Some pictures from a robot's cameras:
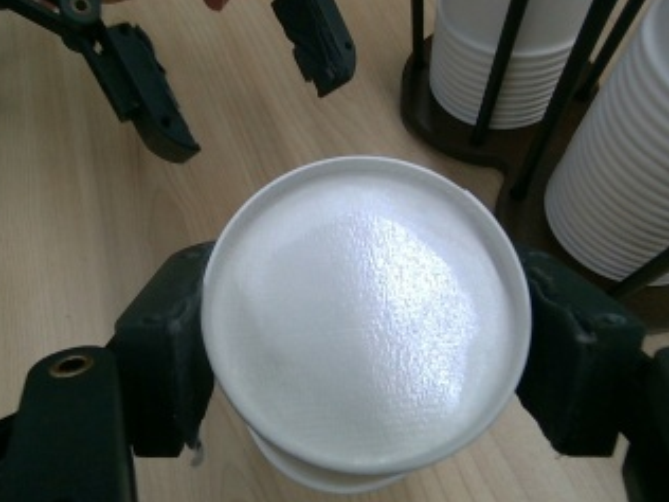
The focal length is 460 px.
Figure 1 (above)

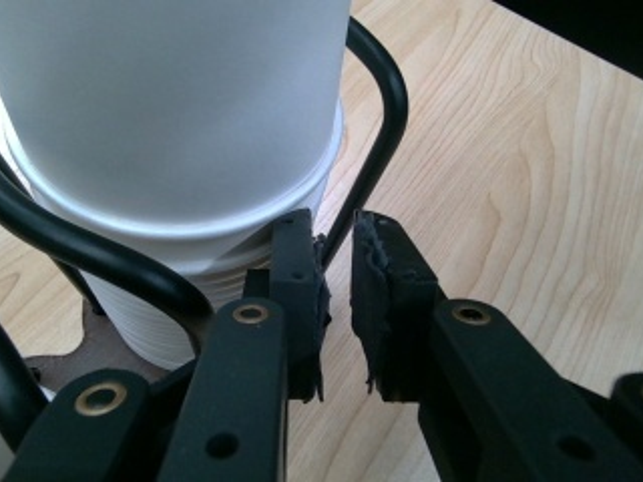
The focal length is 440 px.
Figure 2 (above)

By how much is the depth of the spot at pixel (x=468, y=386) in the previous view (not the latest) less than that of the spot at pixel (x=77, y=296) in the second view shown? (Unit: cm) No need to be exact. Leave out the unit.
11
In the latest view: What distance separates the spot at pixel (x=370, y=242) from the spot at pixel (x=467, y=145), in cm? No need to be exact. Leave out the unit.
22
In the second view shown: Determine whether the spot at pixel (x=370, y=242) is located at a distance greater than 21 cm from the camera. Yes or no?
no
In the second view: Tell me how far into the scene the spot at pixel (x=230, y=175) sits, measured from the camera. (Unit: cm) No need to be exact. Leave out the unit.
8
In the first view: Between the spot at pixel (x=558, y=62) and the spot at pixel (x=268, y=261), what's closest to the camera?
spot at pixel (x=268, y=261)
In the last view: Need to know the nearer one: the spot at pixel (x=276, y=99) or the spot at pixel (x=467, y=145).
spot at pixel (x=276, y=99)
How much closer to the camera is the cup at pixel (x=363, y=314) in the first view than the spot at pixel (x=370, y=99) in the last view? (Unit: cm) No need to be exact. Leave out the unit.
21
